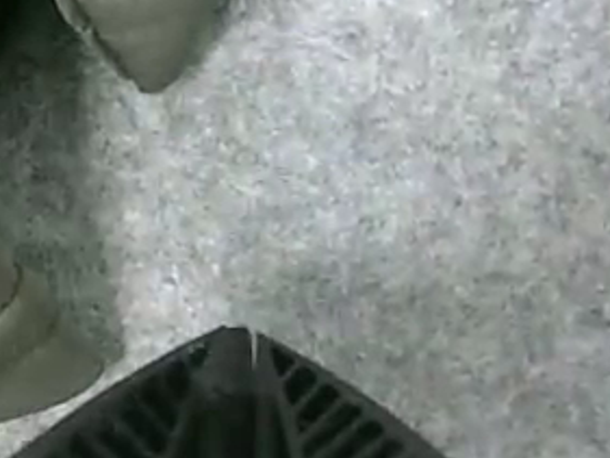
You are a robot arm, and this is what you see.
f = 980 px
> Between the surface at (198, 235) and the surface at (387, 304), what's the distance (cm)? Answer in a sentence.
Going straight from the surface at (198, 235) to the surface at (387, 304) covers 2.9 cm.
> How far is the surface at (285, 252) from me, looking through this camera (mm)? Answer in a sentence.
From where the picture was taken, the surface at (285, 252) is about 139 mm away.
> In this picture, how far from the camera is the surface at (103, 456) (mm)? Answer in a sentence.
The depth of the surface at (103, 456) is 104 mm.
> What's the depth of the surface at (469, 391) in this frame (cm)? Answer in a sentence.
In this image, the depth of the surface at (469, 391) is roughly 13.6 cm.
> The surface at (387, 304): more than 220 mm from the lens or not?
no
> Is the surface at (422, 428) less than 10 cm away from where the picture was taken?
no
